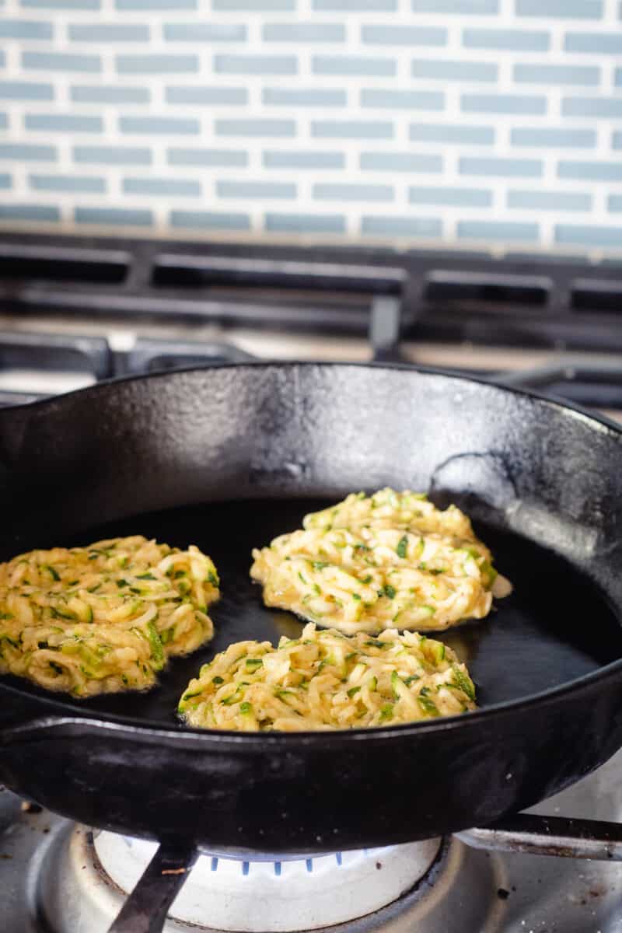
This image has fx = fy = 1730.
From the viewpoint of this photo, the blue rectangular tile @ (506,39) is 39.4 in away.
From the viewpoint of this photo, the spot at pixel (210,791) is 23.4 in away.
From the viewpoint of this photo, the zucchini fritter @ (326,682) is 27.1 in away.
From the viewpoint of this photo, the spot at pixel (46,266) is 41.6 in away.
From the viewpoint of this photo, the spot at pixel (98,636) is 28.4 in away.
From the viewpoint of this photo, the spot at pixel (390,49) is 39.8 in away.
